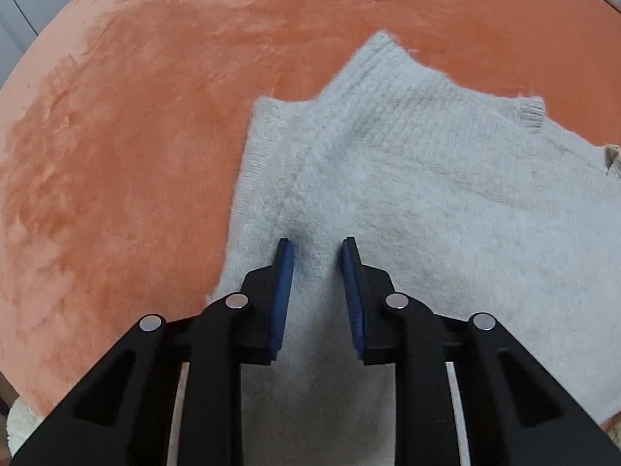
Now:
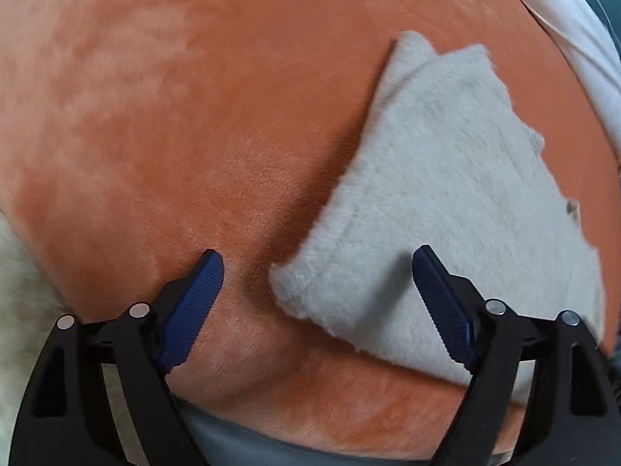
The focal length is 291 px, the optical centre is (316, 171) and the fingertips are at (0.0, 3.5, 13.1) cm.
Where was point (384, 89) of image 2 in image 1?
[235, 218]
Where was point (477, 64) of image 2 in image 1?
[372, 78]
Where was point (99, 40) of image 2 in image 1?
[19, 289]
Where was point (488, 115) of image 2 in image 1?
[408, 162]
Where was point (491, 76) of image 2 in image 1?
[404, 78]
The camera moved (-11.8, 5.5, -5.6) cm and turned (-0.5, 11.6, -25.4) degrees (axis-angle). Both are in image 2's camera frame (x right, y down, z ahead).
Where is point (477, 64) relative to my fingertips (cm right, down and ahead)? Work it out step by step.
Same point in image 1: (372, 78)
Lens distortion: too large to triangulate
Depth ≈ 21.4 cm
Right of the camera ≈ 14.2 cm
Down from the camera ≈ -9.4 cm
From the fingertips = (right, down, depth) - fingertips = (14.2, -9.4, 21.4) - (0.0, 3.5, 13.1) = (14.2, -12.9, 8.3) cm
Is that point where the fingertips would close? no
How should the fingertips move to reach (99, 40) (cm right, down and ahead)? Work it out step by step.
Same point in image 1: (19, 289)
Lens distortion: too large to triangulate
Depth ≈ 11.6 cm
Right of the camera ≈ -12.1 cm
Down from the camera ≈ -7.3 cm
From the fingertips = (right, down, depth) - fingertips = (-12.1, -7.3, 11.6) - (0.0, 3.5, 13.1) = (-12.1, -10.8, -1.5) cm
Is that point where the fingertips would close? no
